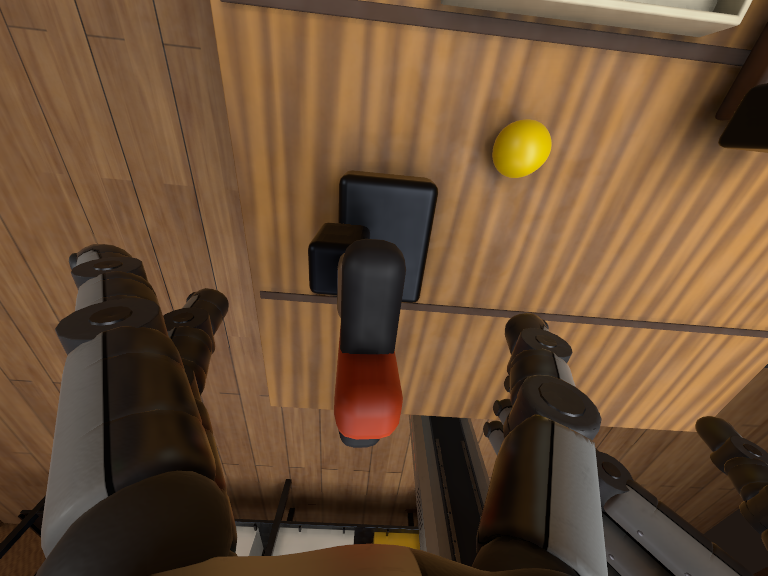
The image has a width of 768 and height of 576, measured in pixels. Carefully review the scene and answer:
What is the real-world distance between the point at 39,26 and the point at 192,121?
18.85 inches

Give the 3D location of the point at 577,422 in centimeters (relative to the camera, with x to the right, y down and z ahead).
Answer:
(5.4, 3.7, 7.8)

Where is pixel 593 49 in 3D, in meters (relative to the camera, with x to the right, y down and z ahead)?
(0.194, -0.221, 0.260)

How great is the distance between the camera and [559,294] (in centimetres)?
38.5

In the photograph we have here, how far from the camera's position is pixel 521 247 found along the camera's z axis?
13.87 inches

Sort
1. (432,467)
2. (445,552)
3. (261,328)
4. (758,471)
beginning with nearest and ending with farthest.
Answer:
(758,471) < (261,328) < (445,552) < (432,467)

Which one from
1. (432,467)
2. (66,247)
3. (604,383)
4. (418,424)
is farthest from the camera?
(66,247)

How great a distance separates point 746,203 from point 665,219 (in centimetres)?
8.7

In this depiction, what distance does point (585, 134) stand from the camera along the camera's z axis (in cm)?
29.3

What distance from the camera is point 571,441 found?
71mm

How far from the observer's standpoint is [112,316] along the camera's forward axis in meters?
0.063

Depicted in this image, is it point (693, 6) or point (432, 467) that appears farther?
point (432, 467)

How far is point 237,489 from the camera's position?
2214 mm

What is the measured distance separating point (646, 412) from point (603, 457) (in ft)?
1.773

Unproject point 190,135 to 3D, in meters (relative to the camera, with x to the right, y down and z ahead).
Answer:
(-0.717, -0.565, 1.039)

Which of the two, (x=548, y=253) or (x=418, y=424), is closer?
(x=548, y=253)

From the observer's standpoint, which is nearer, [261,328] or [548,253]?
[548,253]

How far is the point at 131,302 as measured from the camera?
6.9cm

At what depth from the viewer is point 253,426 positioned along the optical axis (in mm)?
1843

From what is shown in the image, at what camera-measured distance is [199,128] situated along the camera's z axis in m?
1.028

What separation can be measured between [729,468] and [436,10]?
398 millimetres

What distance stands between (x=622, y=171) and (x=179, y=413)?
42.5 centimetres

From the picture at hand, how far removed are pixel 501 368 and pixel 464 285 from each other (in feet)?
0.562
